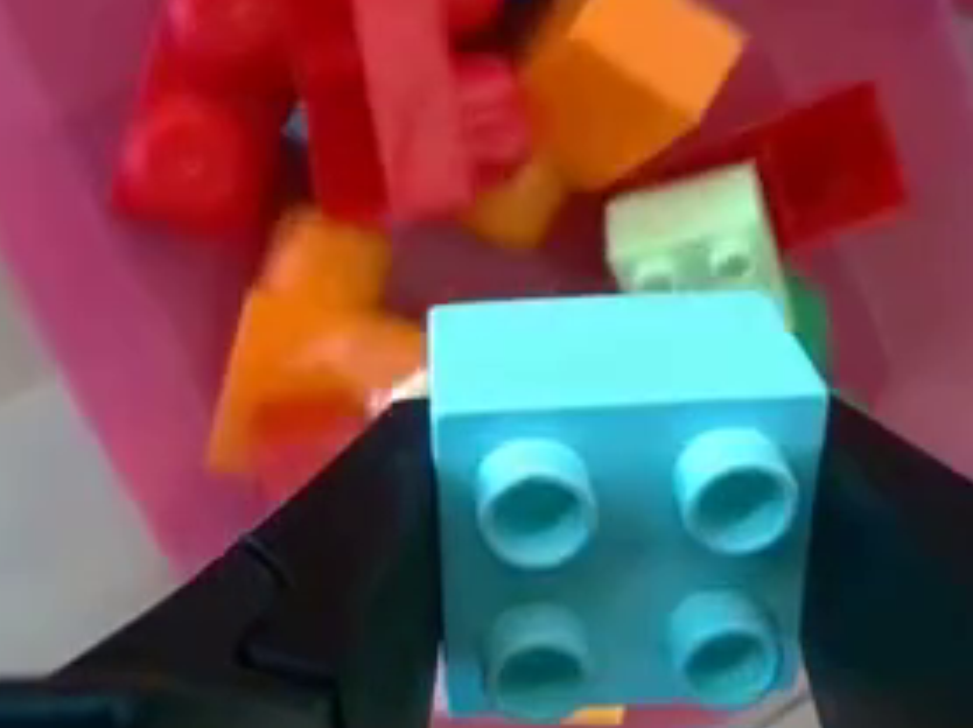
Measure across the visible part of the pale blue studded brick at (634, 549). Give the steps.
Real size ≈ 3.5 cm
Opposite edges: (622, 295), (642, 700)
Size in pixels = √((642 − 622)² + (700 − 295)²) = 405 px
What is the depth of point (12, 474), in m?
0.261
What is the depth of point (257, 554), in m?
0.073
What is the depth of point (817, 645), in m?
0.091
